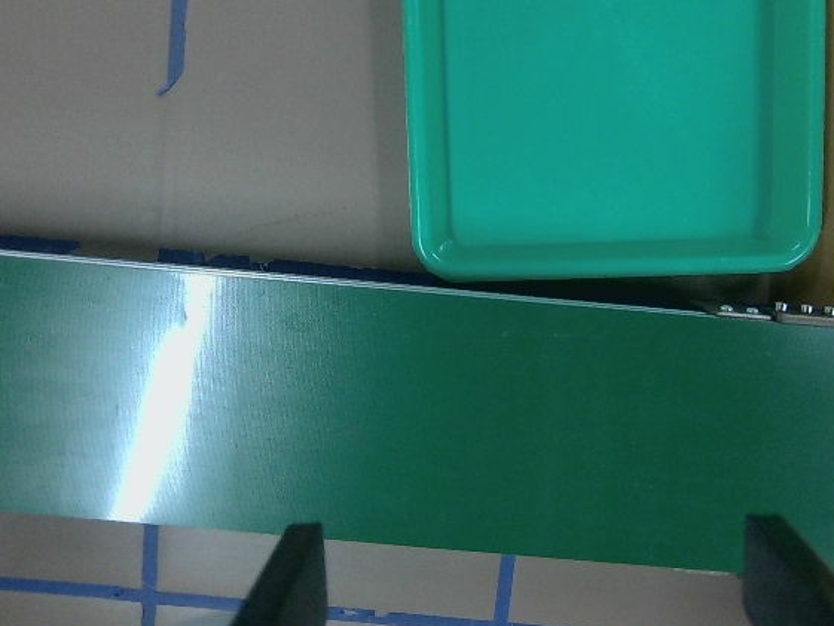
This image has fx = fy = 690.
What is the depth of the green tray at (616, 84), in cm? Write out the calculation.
Actual span ≈ 25.0 cm
Edges: (408, 104), (822, 104)
Span in the image = 822 - 408 = 414 px
Depth = focal length · actual span / span in the image = 690 · 25.0 / 414 = 41.7 cm
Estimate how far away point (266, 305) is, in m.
0.387
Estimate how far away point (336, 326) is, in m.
0.388
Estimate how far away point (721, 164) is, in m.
0.442
